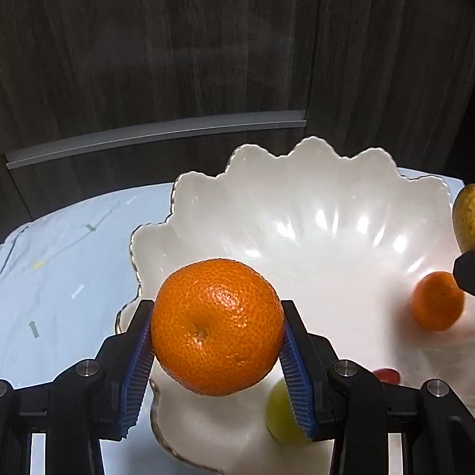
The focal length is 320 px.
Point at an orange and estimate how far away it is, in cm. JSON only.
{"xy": [217, 327], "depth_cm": 9.0}
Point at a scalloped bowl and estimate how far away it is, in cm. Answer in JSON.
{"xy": [324, 227], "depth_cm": 27.1}
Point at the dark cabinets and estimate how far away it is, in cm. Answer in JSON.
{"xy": [142, 45], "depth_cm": 41.8}
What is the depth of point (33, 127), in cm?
47.5
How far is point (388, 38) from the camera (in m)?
0.445
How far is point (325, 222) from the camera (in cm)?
27.1
